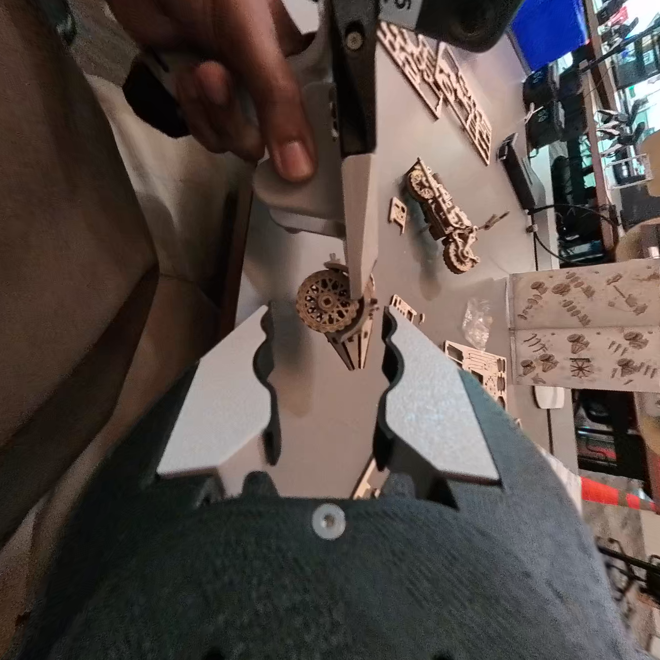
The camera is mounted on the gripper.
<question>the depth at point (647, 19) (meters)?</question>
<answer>1.899 m</answer>
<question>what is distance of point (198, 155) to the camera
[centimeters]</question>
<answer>26.1 cm</answer>
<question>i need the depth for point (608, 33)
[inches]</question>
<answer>64.1 in</answer>
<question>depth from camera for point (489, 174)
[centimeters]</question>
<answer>45.5 cm</answer>
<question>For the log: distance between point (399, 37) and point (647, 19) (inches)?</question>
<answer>125.0 in</answer>
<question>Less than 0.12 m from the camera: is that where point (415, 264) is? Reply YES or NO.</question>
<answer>NO</answer>
